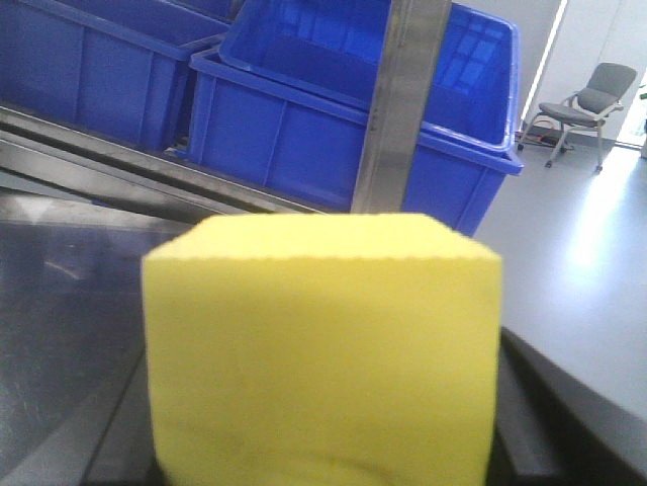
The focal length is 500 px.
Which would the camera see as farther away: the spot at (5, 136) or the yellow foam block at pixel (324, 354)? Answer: The spot at (5, 136), by depth.
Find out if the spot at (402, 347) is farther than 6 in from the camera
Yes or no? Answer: No.
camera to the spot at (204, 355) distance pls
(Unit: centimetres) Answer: Its depth is about 8.0 cm.
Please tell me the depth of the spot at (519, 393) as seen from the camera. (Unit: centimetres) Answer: Somewhere near 9.3 cm.
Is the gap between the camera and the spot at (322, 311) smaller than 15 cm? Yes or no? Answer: Yes.
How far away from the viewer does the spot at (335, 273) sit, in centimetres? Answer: The spot at (335, 273) sits about 7.5 cm away.
